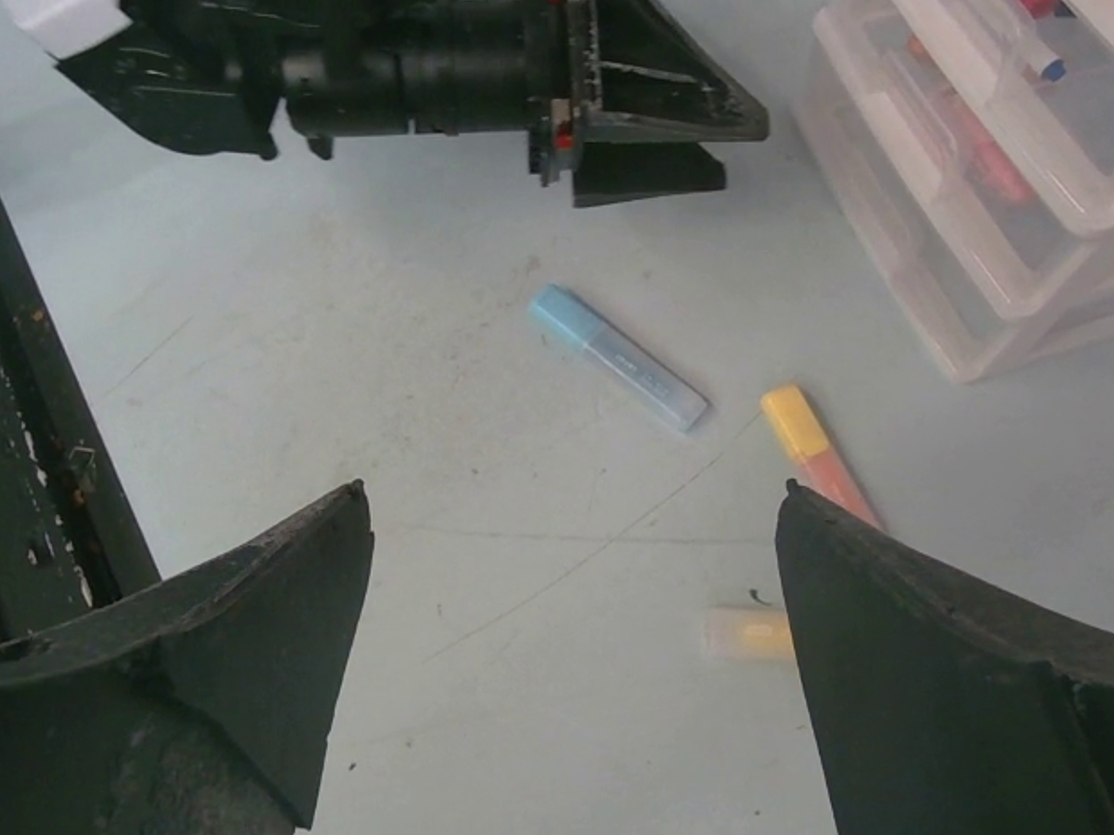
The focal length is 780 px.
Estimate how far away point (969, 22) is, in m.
0.362
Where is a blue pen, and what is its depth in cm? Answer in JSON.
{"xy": [560, 312], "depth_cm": 44.8}
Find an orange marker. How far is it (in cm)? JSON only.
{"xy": [799, 430], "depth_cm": 41.2}
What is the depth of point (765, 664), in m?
0.375
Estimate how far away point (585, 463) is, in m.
0.424
